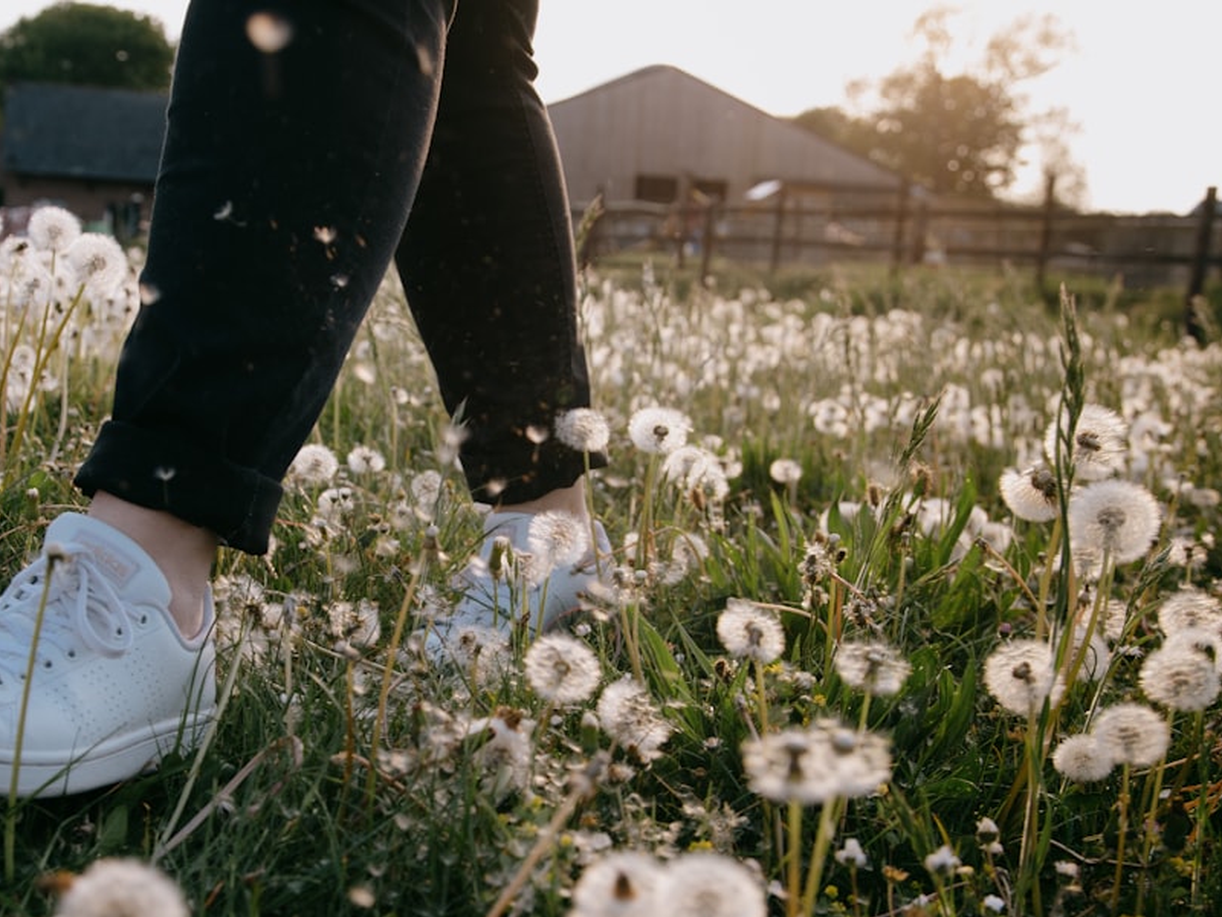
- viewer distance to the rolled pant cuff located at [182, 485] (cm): 99.9
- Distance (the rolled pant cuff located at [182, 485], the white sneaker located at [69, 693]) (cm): 14.9
